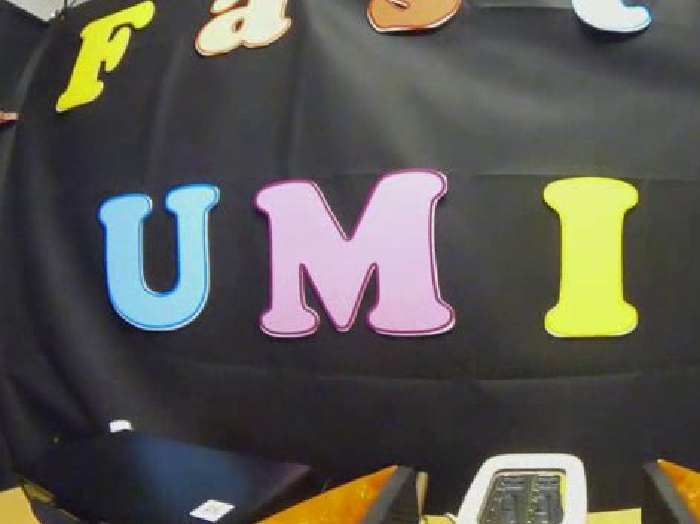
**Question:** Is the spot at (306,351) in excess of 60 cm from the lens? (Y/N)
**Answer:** Y.

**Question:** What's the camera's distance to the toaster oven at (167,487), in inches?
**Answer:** Approx. 18.2 in.

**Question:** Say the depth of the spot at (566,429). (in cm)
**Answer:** Approx. 75.5 cm.

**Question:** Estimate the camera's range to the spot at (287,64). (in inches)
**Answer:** Approx. 36.7 in.

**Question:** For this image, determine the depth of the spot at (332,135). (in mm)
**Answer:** Approx. 894 mm.

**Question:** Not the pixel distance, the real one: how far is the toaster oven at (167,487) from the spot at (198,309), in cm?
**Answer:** Approx. 52.0 cm.

